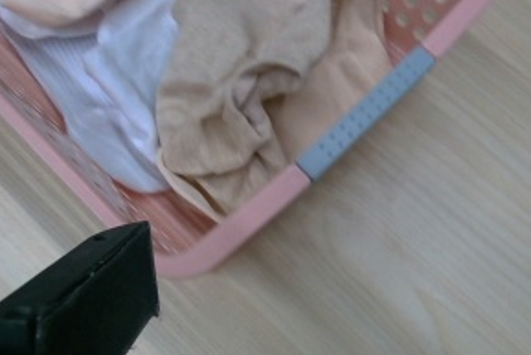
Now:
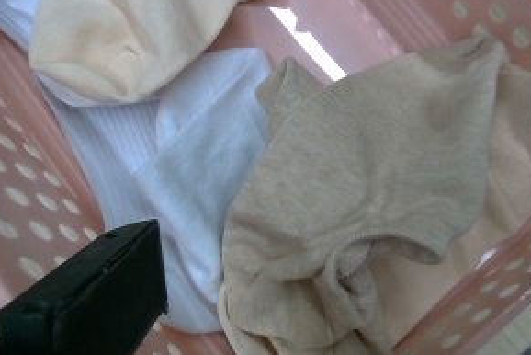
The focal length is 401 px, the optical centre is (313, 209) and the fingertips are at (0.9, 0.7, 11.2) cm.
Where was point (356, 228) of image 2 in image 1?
[243, 67]
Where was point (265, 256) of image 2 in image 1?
[186, 112]
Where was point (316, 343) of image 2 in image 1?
[231, 166]
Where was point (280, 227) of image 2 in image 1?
[191, 80]
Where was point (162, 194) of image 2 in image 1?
[105, 71]
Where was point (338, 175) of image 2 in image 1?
[228, 39]
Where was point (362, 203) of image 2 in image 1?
[246, 52]
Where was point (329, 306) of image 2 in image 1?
[234, 130]
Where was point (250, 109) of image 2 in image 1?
[170, 29]
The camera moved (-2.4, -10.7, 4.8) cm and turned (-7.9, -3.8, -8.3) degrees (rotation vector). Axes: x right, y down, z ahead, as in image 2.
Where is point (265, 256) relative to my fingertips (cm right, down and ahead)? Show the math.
In image 1: (186, 112)
Lens distortion: small
Corrected for the turn = (186, 112) rotated by (7.9, 3.8, 8.3) degrees = (229, 37)
Disparity in y = 37 - 256 = -219 px
Pixels from centre = 37 - 209 = -172 px
Depth = (focal length * move down - pixels from centre * move ahead) / disparity = (401 * (-10.7) - (-172) * 4.8) / (-219) = (-4290.7 - (-825.6)) / (-219) = -3465.1 / (-219) = 15.8 cm
Right of the camera = (x - centre x) * depth / focal length = (265 - 313) * 15.8 / 401 = -1.9 cm
Down from the camera = (y - centre y) * depth / focal length = (256 - 209) * 15.8 / 401 = 1.9 cm
From the fingertips = (right, down, depth) - fingertips = (-1.9, 1.9, 15.8) - (0.9, 0.7, 11.2) = (-2.8, 1.2, 4.6) cm
Between the fingers? no
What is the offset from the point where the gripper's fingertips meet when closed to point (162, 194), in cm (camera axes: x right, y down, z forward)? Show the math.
In image 1: (105, 71)
Lens distortion: small
Corrected for the turn = (105, 71) rotated by (7.9, 3.8, 8.3) degrees = (152, -17)
Disparity in y = -17 - 194 = -211 px
Pixels from centre = -17 - 209 = -226 px
Depth = (focal length * move down - pixels from centre * move ahead) / disparity = (401 * (-10.7) - (-226) * 4.8) / (-211) = (-4290.7 - (-1084.8)) / (-211) = -3205.9 / (-211) = 15.2 cm
Right of the camera = (x - centre x) * depth / focal length = (162 - 313) * 15.2 / 401 = -5.7 cm
Down from the camera = (y - centre y) * depth / focal length = (194 - 209) * 15.2 / 401 = -0.6 cm
From the fingertips = (right, down, depth) - fingertips = (-5.7, -0.6, 15.2) - (0.9, 0.7, 11.2) = (-6.6, -1.3, 4.0) cm
Between the fingers? no
